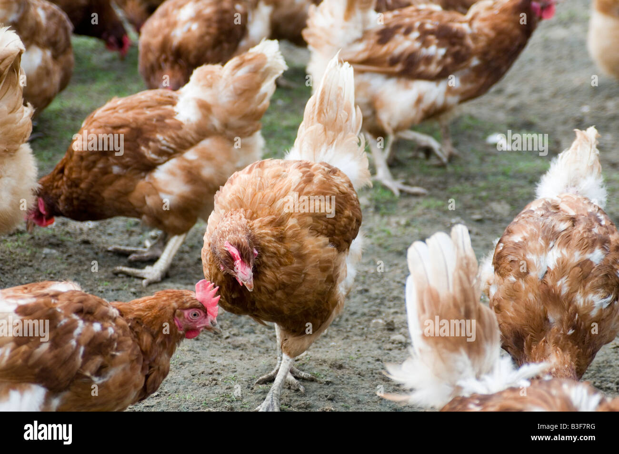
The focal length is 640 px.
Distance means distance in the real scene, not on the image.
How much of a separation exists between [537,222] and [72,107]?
5.20m

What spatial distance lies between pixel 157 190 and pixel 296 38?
3768mm

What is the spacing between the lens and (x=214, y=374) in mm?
3730

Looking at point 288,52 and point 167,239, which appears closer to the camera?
point 167,239

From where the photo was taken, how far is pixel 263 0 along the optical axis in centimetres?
675

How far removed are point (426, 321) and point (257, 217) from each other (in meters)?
1.02

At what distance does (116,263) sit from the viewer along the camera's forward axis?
4.81 meters

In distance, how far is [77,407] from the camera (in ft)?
9.27

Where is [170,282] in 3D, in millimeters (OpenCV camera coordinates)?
(-1007, 399, 4633)

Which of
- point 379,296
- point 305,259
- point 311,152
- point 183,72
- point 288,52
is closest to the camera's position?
point 305,259

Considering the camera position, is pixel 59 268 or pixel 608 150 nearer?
pixel 59 268

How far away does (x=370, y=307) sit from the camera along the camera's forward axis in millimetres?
4543

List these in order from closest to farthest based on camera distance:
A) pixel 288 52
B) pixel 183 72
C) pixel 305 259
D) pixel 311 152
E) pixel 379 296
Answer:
pixel 305 259
pixel 311 152
pixel 379 296
pixel 183 72
pixel 288 52

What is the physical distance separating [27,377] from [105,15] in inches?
233

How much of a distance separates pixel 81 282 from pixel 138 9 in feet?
14.2

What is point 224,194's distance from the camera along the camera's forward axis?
3.45m

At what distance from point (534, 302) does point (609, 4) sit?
5051 millimetres

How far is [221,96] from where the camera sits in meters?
4.45

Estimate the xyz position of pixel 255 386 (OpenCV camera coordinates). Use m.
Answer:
(-0.31, 0.92, 3.70)

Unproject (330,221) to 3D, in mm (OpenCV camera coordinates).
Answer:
(113, -30, 3406)

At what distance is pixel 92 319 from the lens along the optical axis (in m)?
2.86

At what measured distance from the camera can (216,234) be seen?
313cm
